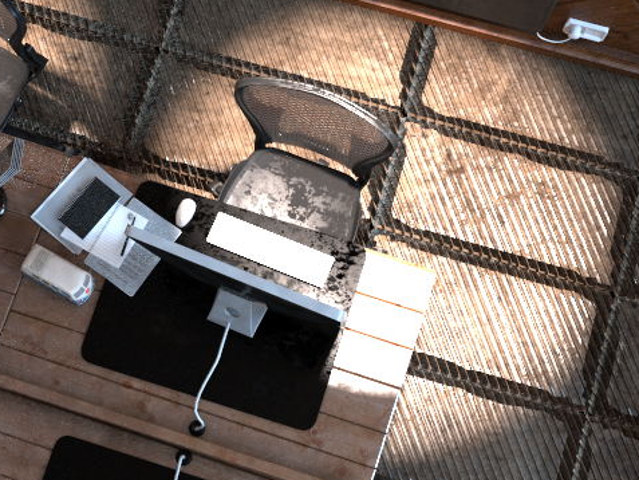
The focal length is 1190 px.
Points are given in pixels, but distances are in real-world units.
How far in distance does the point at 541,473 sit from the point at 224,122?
196 centimetres

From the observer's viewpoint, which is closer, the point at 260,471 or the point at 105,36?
the point at 260,471

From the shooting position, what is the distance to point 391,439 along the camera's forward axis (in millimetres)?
4757

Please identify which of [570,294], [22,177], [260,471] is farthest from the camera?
[570,294]

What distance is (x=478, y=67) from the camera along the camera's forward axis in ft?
17.1

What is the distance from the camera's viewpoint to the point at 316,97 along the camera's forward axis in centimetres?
403

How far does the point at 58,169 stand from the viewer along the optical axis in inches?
166

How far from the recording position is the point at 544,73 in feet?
17.1

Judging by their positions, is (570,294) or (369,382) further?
(570,294)

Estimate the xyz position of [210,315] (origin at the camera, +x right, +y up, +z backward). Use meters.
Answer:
(-0.37, -0.26, -4.02)

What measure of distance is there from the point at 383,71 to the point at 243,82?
4.19 ft

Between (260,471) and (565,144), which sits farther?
(565,144)

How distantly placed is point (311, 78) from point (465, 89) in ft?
2.16

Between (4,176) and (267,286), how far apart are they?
0.96m

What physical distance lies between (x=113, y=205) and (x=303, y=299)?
0.96 m

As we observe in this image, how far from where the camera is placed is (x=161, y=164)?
502 centimetres

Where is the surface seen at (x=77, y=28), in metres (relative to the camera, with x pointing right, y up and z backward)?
(-1.06, 0.92, -5.18)

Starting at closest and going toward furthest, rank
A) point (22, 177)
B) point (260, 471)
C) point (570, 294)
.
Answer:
point (260, 471)
point (22, 177)
point (570, 294)

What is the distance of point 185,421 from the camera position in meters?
3.99

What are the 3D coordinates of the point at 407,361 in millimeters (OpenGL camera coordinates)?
(303, -417, -4093)

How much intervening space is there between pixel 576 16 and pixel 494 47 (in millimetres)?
391

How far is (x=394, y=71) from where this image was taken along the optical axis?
5191 mm

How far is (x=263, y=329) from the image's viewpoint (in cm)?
409
